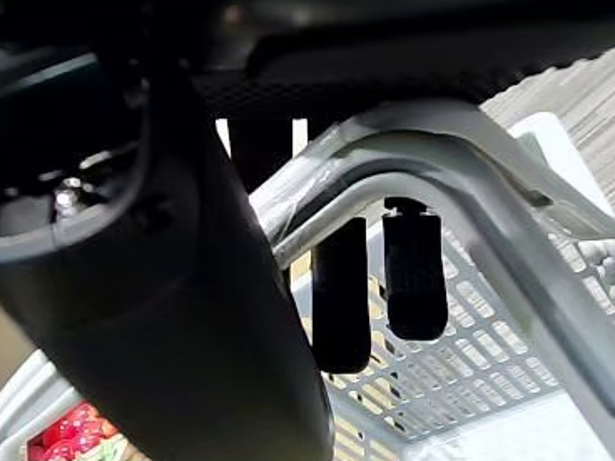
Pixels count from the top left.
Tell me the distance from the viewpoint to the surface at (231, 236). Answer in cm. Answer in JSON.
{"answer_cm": 6.2}
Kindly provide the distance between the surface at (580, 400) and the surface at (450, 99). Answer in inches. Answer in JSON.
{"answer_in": 2.4}
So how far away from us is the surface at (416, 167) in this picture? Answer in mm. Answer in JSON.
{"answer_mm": 81}
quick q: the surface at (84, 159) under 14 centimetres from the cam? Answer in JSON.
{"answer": true}
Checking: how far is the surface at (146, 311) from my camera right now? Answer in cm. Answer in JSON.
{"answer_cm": 5.7}
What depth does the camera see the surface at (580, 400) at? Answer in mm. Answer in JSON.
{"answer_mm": 93}
